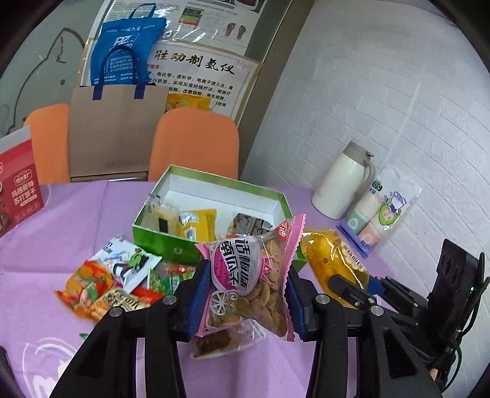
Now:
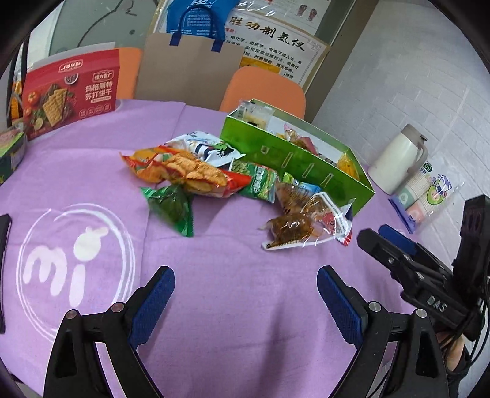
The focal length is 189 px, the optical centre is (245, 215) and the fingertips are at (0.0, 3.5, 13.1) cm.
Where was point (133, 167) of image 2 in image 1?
[69, 304]
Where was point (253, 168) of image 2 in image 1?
[168, 281]
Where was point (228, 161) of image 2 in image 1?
[145, 274]
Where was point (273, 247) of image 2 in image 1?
[200, 356]
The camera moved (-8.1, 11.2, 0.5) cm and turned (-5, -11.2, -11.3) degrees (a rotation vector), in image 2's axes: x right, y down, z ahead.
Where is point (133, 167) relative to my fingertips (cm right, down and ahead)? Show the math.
Match in image 1: (69, 304)
Lens distortion: too large to triangulate
Depth ≈ 18.5 cm
Right of the camera ≈ -12.9 cm
Down from the camera ≈ -5.5 cm
Offset = (right, down, depth) - fingertips = (-12.9, -5.5, 18.5) - (0.0, 3.5, 13.1) = (-12.9, -9.0, 5.4) cm
Between the fingers? no
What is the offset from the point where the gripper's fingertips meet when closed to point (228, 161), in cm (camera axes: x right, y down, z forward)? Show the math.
Match in image 1: (145, 274)
Lens distortion: too large to triangulate
Depth ≈ 25.4 cm
Right of the camera = (x - centre x) * depth / focal length = (228 - 245) * 25.4 / 189 = -2.3 cm
Down from the camera = (y - centre y) * depth / focal length = (161 - 215) * 25.4 / 189 = -7.3 cm
Offset = (right, down, depth) - fingertips = (-2.3, -7.3, 25.4) - (0.0, 3.5, 13.1) = (-2.3, -10.8, 12.3) cm
Between the fingers? no
